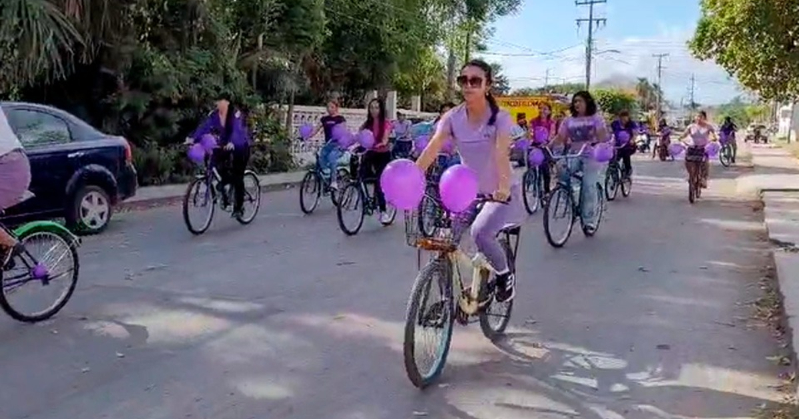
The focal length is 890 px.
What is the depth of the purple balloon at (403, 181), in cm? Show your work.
Edge pixels: (403, 158), (403, 210)
True span ≈ 28.9 cm
Apparent span = 210 - 158 = 52 px
Depth = focal length · true span / apparent span = 890 · 28.9 / 52 = 494.6 cm
